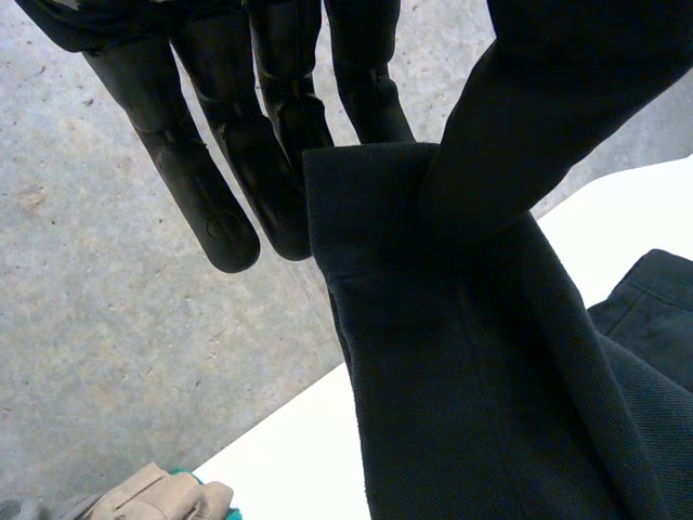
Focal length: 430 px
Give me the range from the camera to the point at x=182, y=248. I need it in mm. 582
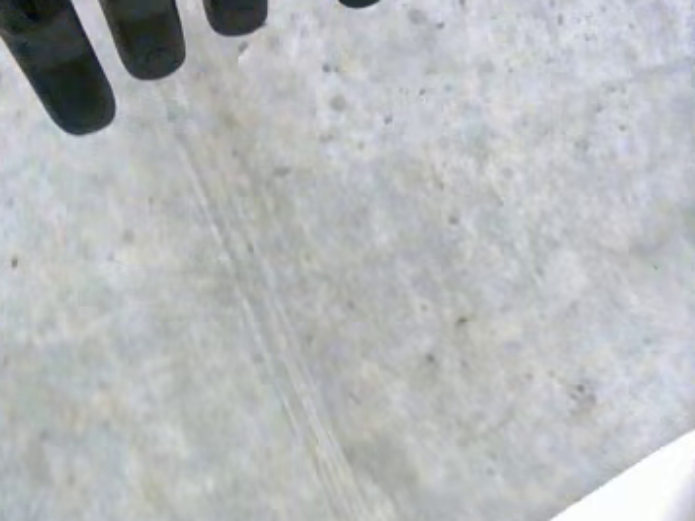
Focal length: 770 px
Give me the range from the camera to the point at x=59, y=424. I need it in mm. 468
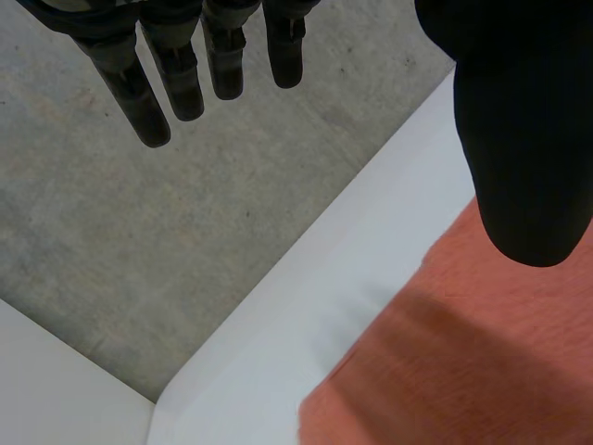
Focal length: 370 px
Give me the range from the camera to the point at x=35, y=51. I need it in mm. 543
